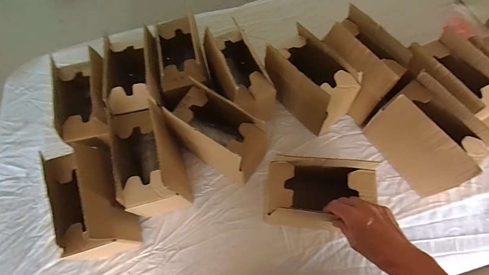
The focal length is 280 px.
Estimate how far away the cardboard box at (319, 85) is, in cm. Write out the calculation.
Endpoints: (266, 46), (347, 112)
Physical size ≈ 22.1 cm
Size in pixels = sqrt((347 - 266)^2 + (112 - 46)^2) = 104 px
Depth = focal length * physical size / size in pixels = 280 * 22.1 / 104 = 59.5 cm
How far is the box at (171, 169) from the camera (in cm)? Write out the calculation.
Endpoints: (148, 99), (180, 208)
Physical size ≈ 21.9 cm
Size in pixels = sqrt((180 - 148)^2 + (208 - 99)^2) = 114 px
Depth = focal length * physical size / size in pixels = 280 * 21.9 / 114 = 53.8 cm
